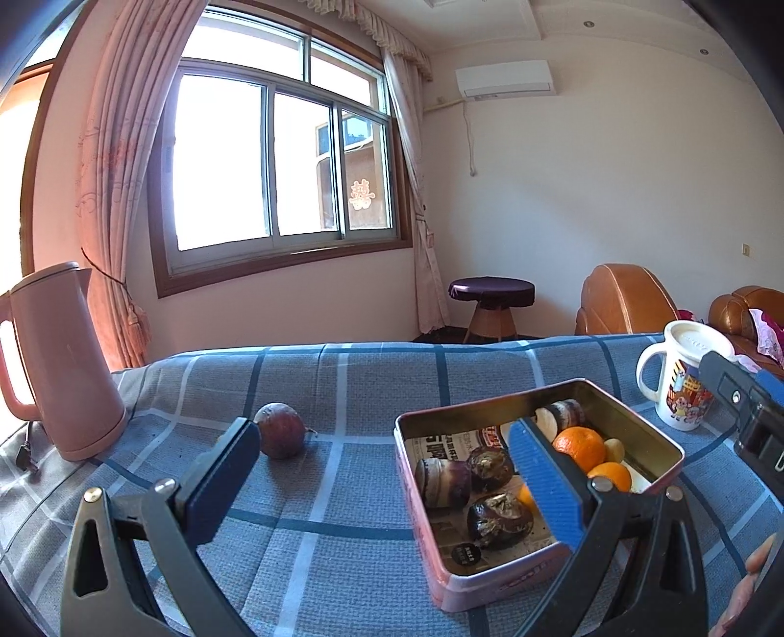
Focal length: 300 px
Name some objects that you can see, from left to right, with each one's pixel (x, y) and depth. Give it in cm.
- purple round vegetable: [282, 430]; 23.7 cm
- pink curtain: [404, 79]; 169.0 cm
- dark purple vegetable piece: [440, 483]; 17.6 cm
- dark purple vegetable piece: [491, 468]; 19.5 cm
- purple round stool: [492, 317]; 190.2 cm
- dark purple vegetable piece: [497, 521]; 14.4 cm
- orange fruit: [524, 495]; 16.6 cm
- orange fruit: [584, 445]; 17.8 cm
- brown leather armchair: [616, 298]; 95.0 cm
- orange fruit: [619, 474]; 14.4 cm

